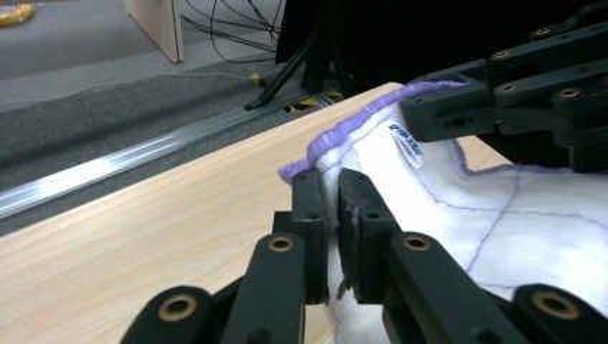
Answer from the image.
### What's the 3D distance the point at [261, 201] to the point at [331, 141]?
Roughly 8.8 inches.

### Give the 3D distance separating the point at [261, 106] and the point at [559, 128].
Roughly 51.2 inches.

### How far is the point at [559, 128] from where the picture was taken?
Roughly 4.6 inches.

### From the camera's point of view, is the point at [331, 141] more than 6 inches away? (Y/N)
N.

